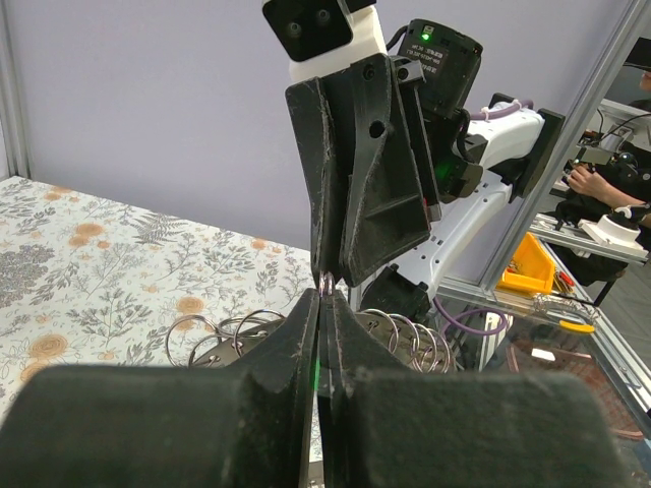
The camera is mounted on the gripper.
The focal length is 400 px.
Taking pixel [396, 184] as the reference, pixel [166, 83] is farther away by 52.3 centimetres.
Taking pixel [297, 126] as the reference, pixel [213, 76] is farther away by 50.3 centimetres.
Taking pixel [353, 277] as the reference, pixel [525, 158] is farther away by 35.1 centimetres.
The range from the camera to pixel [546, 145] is 49.7 centimetres.
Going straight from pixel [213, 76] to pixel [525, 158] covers 54.5 centimetres.
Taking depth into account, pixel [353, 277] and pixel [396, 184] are 6.7 centimetres apart.
